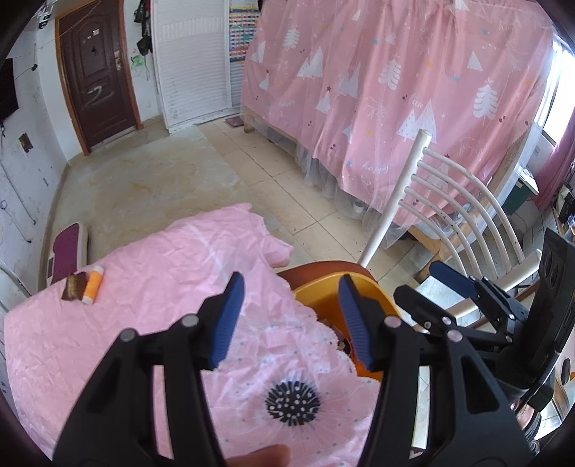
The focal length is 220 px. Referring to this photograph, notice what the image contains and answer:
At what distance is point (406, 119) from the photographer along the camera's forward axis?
33.28 inches

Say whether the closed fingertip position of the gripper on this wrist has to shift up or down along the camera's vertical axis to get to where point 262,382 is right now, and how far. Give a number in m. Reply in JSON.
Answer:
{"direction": "down", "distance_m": 0.108}

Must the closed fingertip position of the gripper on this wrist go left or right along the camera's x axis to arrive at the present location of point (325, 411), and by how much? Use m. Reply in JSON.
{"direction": "right", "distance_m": 0.032}

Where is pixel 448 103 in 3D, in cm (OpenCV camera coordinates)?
(69.4, -54.5, 67.0)

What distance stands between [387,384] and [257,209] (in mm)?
1323

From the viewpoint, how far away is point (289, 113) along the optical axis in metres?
1.382

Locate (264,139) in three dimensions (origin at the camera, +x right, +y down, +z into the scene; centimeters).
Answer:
(-23.6, -78.6, 187.6)

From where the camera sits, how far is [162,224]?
121.6 centimetres

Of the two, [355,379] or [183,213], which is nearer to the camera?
[355,379]

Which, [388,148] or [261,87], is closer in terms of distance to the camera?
[388,148]

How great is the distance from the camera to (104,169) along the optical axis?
61.73 inches

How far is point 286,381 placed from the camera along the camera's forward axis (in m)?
0.168

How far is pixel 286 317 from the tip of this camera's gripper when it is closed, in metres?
0.102

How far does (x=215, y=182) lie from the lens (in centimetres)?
148.8

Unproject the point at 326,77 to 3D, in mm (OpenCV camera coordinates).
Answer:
(208, -872, 1059)

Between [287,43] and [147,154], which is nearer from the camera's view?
[287,43]

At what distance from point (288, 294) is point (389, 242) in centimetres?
97.6

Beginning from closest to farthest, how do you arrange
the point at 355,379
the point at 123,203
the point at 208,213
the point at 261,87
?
the point at 355,379 < the point at 208,213 < the point at 123,203 < the point at 261,87

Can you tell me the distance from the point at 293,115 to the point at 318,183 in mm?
507

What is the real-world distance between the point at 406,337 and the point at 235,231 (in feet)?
0.799

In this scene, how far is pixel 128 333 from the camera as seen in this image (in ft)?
0.199

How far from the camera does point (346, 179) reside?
1.167 meters

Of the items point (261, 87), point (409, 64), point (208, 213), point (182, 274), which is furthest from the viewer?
point (261, 87)

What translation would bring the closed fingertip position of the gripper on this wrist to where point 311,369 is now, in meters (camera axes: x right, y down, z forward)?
(0.020, 0.100, 0.047)

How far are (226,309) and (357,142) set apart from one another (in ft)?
3.751

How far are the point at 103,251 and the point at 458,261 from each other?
1.692 metres

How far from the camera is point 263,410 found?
0.146 m
